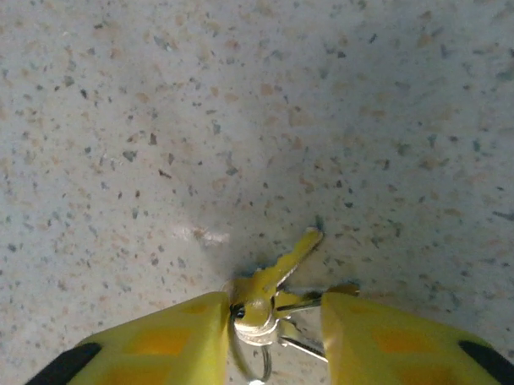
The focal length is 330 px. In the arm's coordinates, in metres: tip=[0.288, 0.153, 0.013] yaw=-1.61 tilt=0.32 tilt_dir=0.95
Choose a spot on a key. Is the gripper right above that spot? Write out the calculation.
Key: pixel (283, 271)
Spot straight below the gripper: (276, 308)
Offset right in the image ≈ 0.002 m
Offset up in the image ≈ 0.011 m
Image right, in the arm's axes = (cos(yaw), sin(yaw)) = (cos(-1.61), sin(-1.61)) = (-0.039, -0.999)
Image up, in the arm's axes = (-sin(yaw), cos(yaw)) = (0.999, -0.039)
Move = offset right × image right + offset up × image up = 0.002 × (-0.039, -0.999) + 0.011 × (0.999, -0.039) = (0.011, -0.002) m
Target = tip + move = (0.288, 0.153) + (0.011, -0.002) = (0.299, 0.151) m
Distance to move = √(0.011² + (-0.002)²) = 0.011 m
Lined up (within 0.02 m)? 0.011 < 0.02, so yes
